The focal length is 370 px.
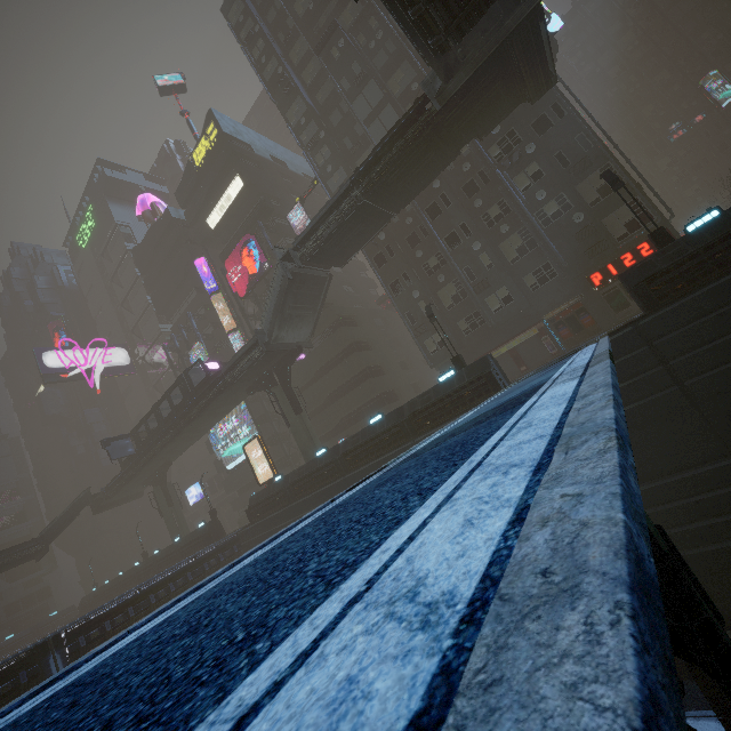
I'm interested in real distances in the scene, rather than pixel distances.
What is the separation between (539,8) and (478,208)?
1335 cm

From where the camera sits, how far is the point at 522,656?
0.59 meters

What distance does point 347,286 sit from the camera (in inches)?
1837

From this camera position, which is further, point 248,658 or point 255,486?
point 255,486

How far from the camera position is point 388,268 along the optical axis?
31906 mm

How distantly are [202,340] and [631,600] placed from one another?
51760 mm

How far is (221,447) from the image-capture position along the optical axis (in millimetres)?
48875

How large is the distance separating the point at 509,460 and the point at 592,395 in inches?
38.5

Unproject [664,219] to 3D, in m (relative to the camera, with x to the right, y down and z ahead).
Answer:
(18.59, -9.06, 22.75)

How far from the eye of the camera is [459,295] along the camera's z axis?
30.3 metres

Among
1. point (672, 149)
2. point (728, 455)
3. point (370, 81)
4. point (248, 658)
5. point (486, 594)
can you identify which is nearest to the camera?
point (486, 594)

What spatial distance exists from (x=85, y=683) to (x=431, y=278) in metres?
31.5

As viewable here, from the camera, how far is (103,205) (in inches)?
2766

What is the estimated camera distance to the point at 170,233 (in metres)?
52.9

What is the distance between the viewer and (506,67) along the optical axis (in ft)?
61.6

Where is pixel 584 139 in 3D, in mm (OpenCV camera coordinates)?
(14793, -15256, 24719)

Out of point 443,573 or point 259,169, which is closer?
point 443,573

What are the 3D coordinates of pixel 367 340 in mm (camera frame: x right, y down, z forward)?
(185, -2658, 39562)

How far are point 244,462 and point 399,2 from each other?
1767 inches

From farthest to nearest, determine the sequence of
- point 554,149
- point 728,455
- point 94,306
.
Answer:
point 94,306 > point 554,149 > point 728,455

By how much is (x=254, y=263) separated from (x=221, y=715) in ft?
139

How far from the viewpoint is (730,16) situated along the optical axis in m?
52.5

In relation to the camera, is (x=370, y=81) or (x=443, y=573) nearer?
(x=443, y=573)
